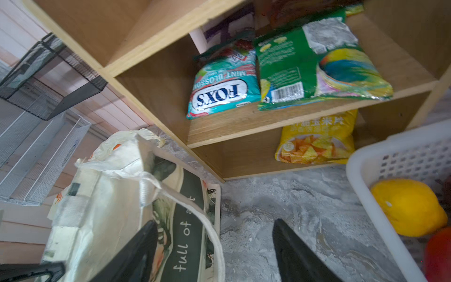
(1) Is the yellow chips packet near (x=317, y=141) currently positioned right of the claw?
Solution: yes
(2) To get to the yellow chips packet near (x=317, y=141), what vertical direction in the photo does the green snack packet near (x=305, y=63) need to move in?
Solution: down
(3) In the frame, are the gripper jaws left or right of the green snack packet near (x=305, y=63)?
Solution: left
